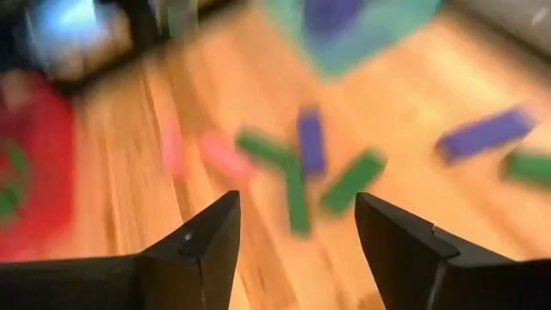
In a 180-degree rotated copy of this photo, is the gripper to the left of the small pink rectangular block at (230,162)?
Yes.
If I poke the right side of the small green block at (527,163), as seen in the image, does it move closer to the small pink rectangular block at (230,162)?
Yes.
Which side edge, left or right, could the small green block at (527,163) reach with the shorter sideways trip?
Right.
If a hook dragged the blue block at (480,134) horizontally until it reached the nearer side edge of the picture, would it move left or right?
Right.
